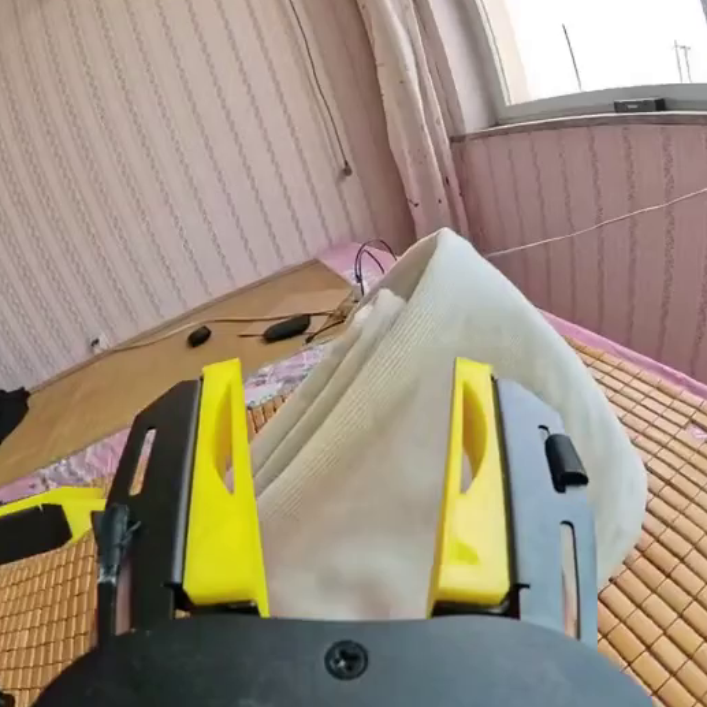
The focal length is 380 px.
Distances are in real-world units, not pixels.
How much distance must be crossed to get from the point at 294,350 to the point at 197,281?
3.407ft

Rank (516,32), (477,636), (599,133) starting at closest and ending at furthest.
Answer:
1. (477,636)
2. (599,133)
3. (516,32)

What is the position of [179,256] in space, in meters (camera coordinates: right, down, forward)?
(-0.845, -0.475, 1.730)

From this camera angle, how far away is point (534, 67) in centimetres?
134.8

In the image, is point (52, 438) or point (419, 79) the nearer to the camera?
point (52, 438)

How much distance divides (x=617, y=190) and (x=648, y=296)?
362 mm

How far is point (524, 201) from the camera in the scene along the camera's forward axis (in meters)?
1.439

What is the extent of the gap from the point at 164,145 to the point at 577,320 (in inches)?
77.58

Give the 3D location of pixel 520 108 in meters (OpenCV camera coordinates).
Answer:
(0.755, -1.107, 1.444)

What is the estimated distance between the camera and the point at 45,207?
1.386 m

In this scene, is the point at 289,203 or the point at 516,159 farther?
the point at 289,203

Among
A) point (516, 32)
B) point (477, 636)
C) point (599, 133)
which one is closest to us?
point (477, 636)

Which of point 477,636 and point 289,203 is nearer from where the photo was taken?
point 477,636

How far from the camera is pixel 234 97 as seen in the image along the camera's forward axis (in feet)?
4.988

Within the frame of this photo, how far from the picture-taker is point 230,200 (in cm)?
171.5

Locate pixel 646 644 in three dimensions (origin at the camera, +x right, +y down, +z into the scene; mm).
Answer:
(291, 285, 244)

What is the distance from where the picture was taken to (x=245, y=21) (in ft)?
4.501

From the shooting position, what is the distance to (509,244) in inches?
65.18

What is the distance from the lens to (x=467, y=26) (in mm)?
1371

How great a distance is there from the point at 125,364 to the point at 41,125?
122.0 centimetres

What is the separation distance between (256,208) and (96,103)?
37.15 inches

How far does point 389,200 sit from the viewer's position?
1989 millimetres

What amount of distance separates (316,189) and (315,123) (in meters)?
0.333
